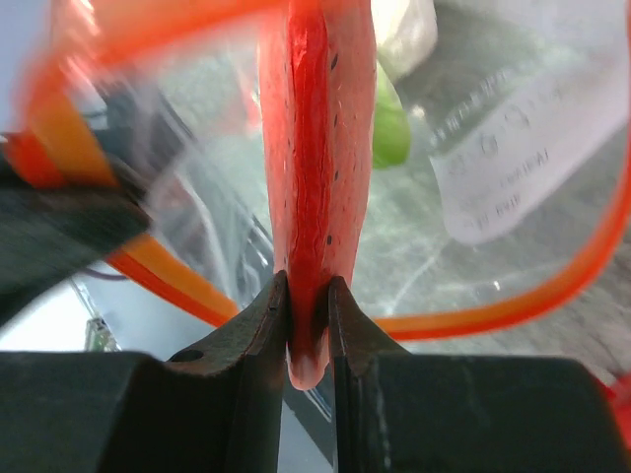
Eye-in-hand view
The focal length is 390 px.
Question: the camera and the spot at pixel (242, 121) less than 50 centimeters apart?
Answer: yep

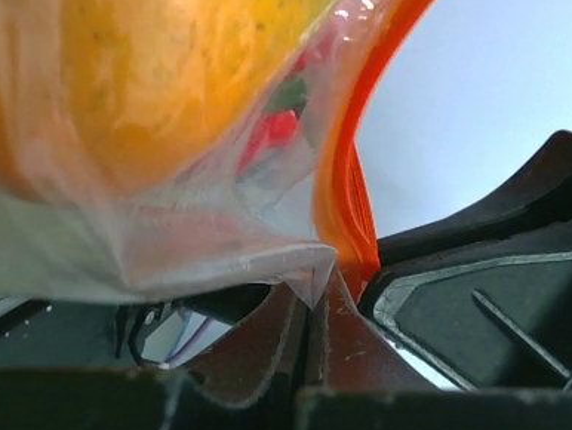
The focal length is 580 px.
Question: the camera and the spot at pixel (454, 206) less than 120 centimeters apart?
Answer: yep

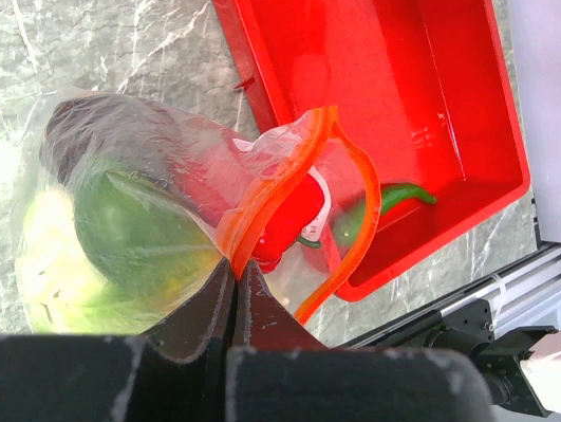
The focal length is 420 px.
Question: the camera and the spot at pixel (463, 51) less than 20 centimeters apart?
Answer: nope

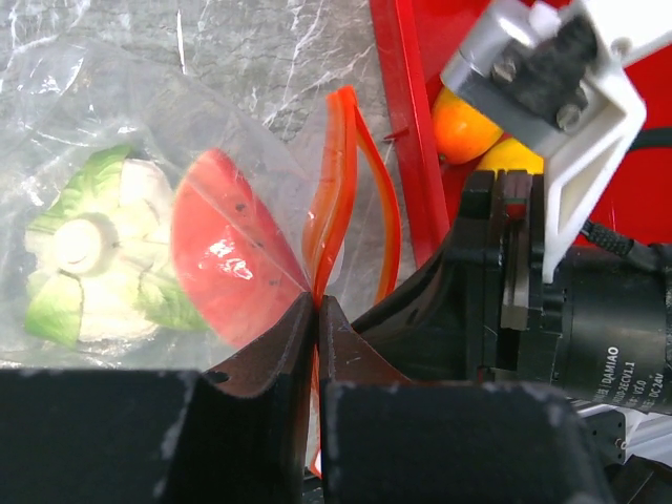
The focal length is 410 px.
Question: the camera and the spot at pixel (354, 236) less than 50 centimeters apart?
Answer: yep

